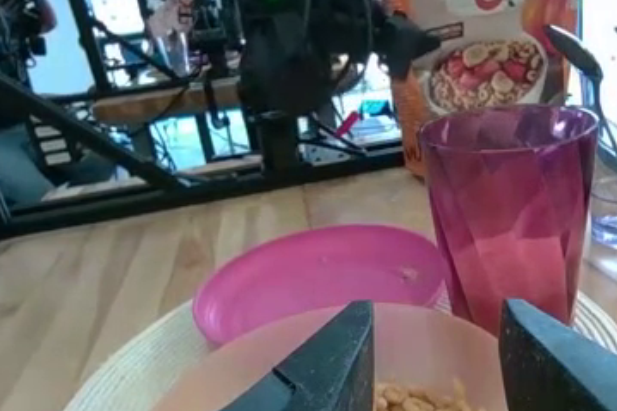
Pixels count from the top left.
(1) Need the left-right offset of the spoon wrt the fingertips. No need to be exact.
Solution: 116 mm right
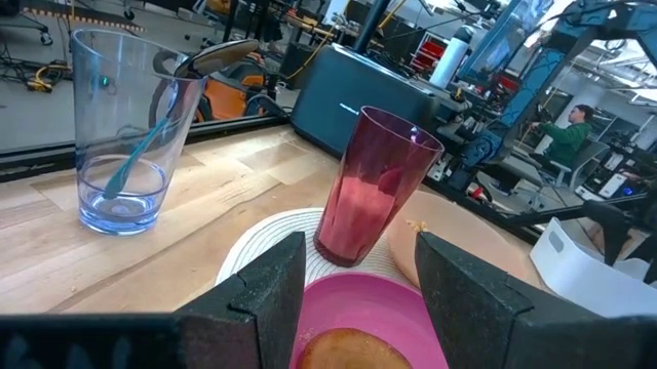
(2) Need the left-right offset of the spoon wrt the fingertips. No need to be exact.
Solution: 84 mm left
